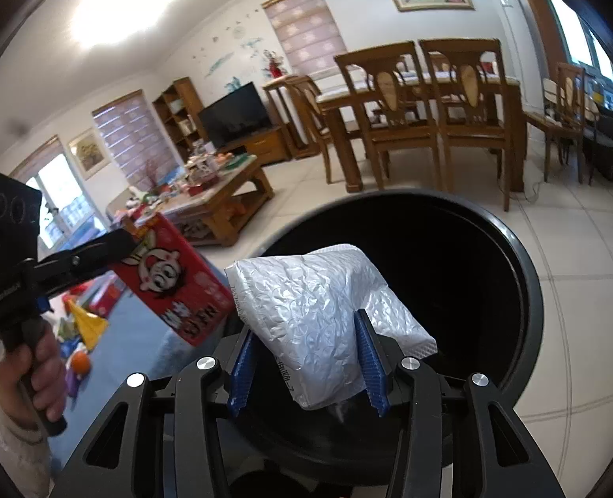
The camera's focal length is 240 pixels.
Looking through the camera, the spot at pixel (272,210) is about 2.12 meters away.
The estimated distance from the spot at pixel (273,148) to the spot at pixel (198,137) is 1.64 meters.
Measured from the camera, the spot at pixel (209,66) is 2.89 meters away.
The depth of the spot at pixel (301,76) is 1.77 meters.
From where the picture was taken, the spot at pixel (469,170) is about 1.60 meters away.
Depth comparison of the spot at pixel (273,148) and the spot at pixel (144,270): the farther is the spot at pixel (273,148).
